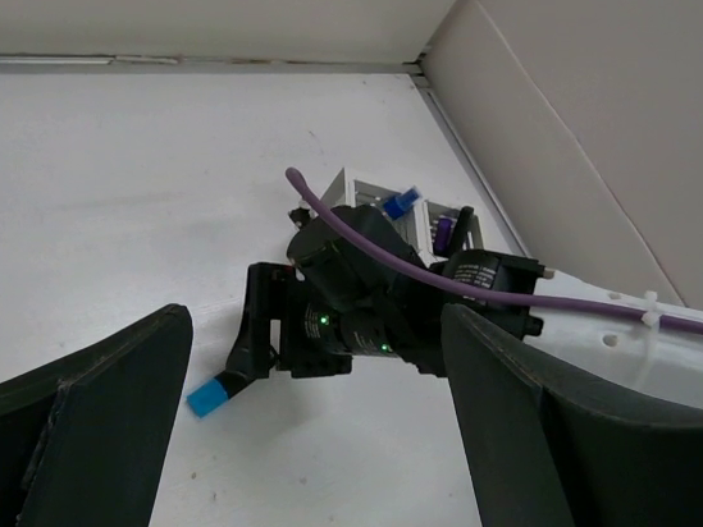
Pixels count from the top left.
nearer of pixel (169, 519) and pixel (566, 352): pixel (566, 352)
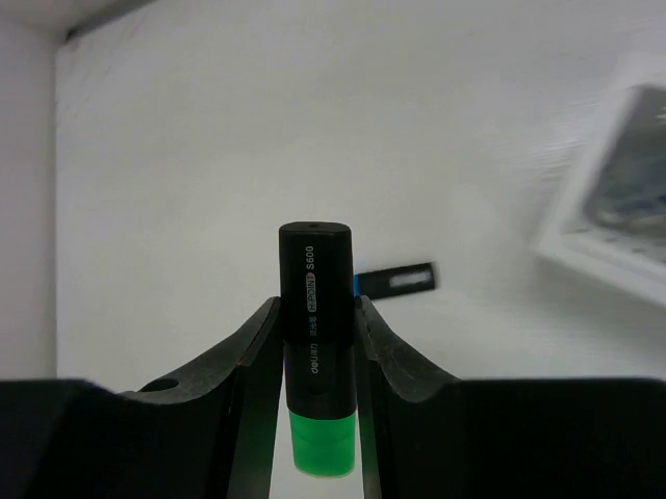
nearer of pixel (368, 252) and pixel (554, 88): pixel (554, 88)
